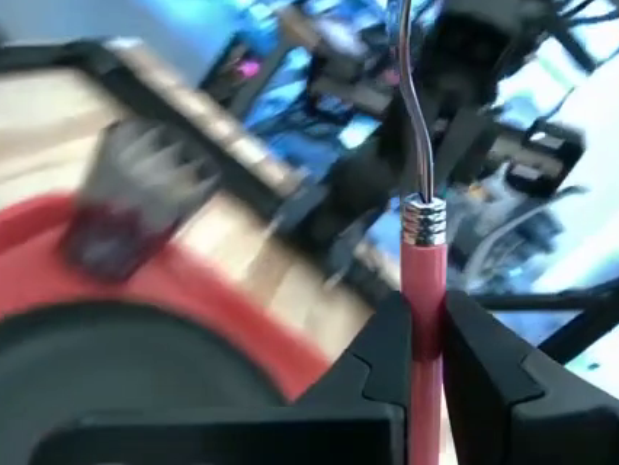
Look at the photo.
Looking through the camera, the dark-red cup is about 352 mm away.
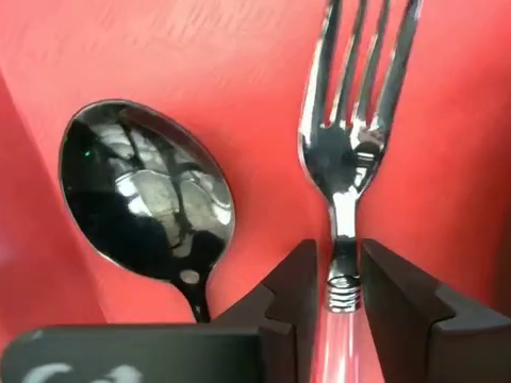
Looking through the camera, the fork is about 97 mm away.
